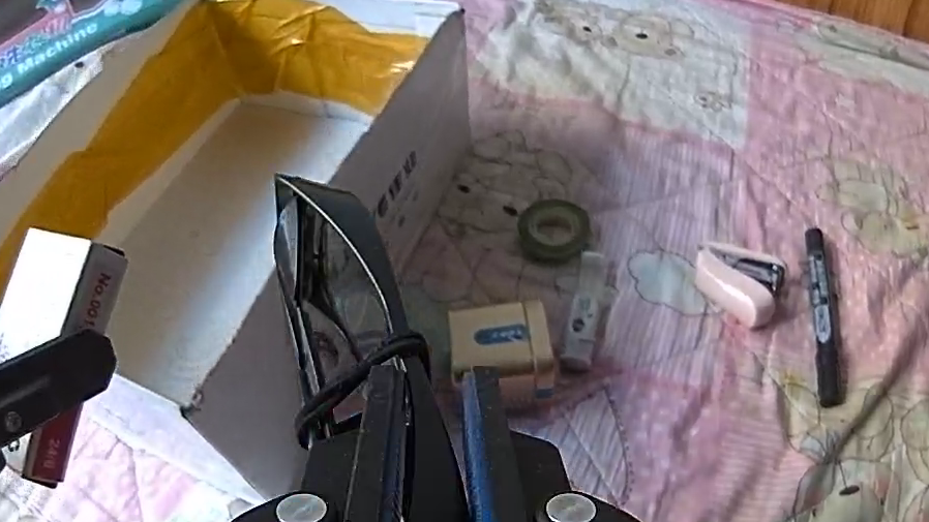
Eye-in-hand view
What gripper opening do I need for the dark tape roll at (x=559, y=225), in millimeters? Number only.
50

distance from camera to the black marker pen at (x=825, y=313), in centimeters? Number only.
33.5

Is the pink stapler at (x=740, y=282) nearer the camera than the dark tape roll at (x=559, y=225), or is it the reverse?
pink stapler

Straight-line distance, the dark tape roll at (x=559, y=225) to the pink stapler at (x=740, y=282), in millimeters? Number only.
127

